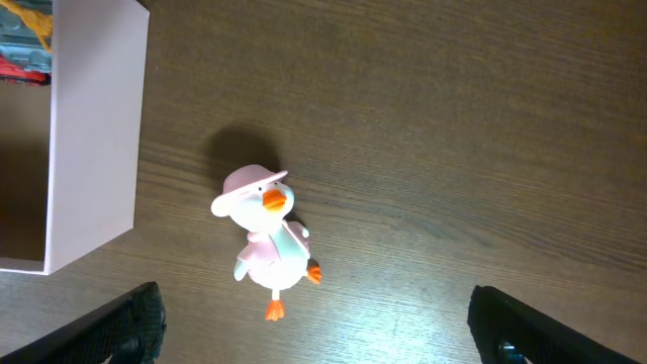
Would the tool's pointing direction hit within 4 centimetres of the plush duck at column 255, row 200? Yes or no?
=> no
fingertips to the plush duck, forward component along the tool axis only? Reply in plain English.
=> About 14.8 centimetres.
